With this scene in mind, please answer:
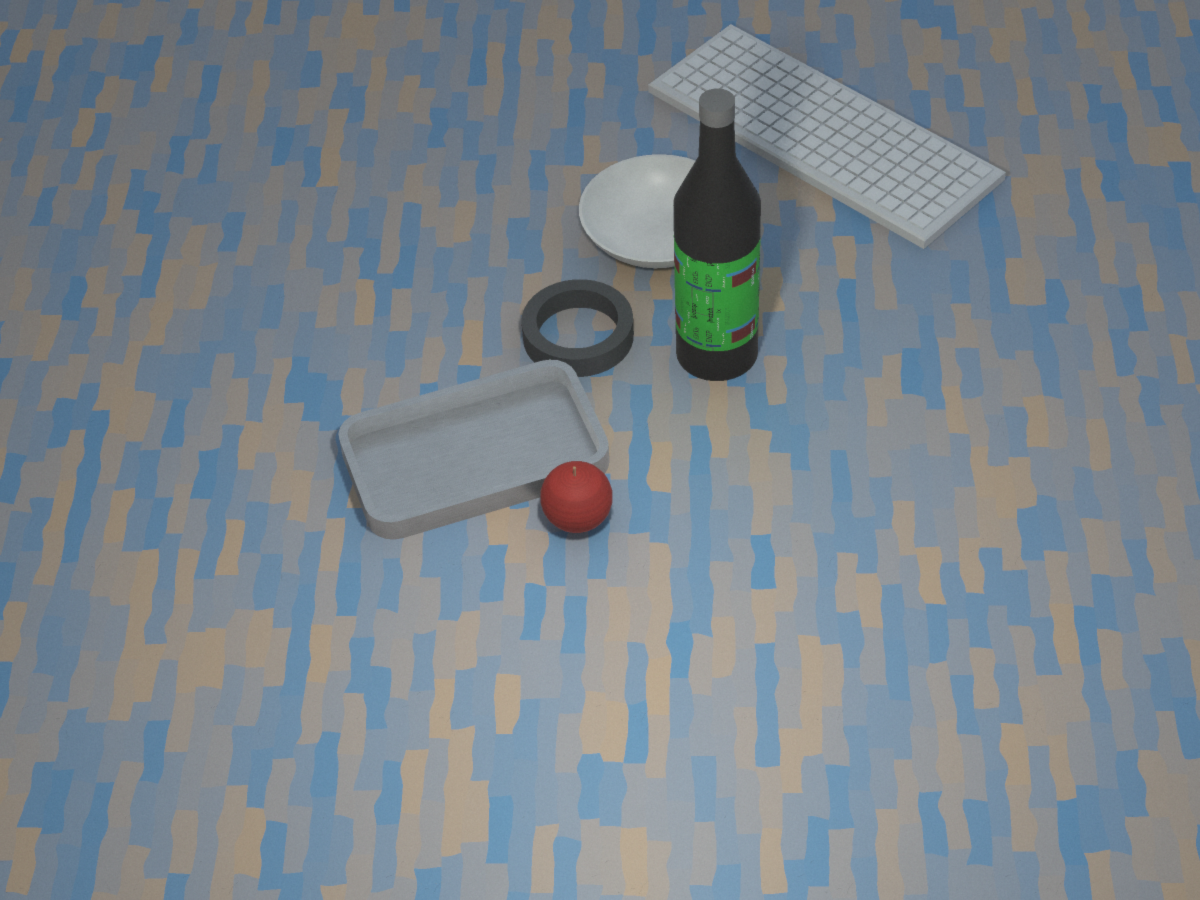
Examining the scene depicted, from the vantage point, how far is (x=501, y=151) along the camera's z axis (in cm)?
226.9

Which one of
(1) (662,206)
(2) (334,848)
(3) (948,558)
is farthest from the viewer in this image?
(1) (662,206)

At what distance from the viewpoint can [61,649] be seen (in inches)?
73.93

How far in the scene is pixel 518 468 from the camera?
78.17 inches

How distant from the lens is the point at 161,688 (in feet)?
6.06

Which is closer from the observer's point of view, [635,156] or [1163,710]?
[1163,710]

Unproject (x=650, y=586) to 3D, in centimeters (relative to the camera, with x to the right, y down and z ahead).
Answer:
(4.3, 11.6, 189.7)

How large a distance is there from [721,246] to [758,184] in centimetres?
31.8

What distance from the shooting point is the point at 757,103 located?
7.477 ft

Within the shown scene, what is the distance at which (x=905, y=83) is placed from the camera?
2.31 m

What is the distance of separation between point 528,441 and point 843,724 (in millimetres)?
404

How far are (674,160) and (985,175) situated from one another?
12.02 inches

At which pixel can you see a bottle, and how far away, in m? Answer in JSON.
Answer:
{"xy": [717, 252], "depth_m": 1.926}

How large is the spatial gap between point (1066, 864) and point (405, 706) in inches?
21.24

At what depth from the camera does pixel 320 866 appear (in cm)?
173.1

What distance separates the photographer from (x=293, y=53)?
2.38 m

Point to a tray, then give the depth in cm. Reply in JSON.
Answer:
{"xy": [469, 447], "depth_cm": 200.4}

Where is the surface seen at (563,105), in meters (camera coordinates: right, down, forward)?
(-0.038, -0.356, 2.312)

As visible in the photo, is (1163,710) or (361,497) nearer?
(1163,710)
